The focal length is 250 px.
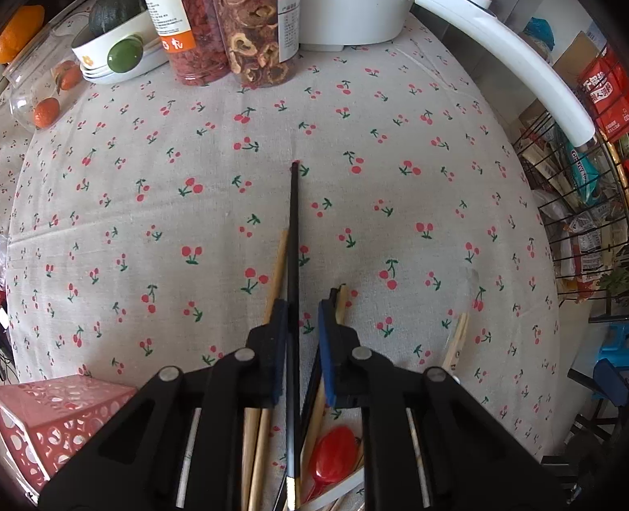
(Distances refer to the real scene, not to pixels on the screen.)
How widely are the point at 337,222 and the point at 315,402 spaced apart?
107 mm

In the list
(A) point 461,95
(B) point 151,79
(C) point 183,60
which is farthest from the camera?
(A) point 461,95

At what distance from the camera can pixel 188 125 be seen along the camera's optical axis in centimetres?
14.9

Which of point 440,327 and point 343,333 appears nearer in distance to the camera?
point 343,333

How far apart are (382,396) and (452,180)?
16.3 cm

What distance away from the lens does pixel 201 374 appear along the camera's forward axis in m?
0.072

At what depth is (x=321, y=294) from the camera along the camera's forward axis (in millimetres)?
139

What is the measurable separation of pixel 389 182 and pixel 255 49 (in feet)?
0.436

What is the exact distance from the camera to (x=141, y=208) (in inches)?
5.31

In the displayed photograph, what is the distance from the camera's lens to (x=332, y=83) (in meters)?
0.168

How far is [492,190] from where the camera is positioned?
0.163m

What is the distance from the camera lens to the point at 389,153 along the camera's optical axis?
159mm

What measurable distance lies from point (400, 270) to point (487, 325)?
0.279 feet

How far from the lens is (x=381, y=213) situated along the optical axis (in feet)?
0.494

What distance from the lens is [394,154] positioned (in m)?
0.159

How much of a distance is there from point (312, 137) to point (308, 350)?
0.137m

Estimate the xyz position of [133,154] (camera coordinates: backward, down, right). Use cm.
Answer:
(-14.0, -7.7, -14.0)

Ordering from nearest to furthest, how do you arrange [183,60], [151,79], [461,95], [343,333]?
[343,333], [183,60], [151,79], [461,95]

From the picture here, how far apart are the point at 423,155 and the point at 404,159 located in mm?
19

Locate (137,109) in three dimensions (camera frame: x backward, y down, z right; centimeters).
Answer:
(-14.7, -12.9, -15.7)

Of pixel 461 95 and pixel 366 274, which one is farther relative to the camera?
pixel 461 95

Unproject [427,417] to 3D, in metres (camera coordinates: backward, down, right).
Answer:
(-0.058, 0.050, 0.035)

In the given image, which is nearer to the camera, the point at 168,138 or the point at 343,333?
the point at 343,333
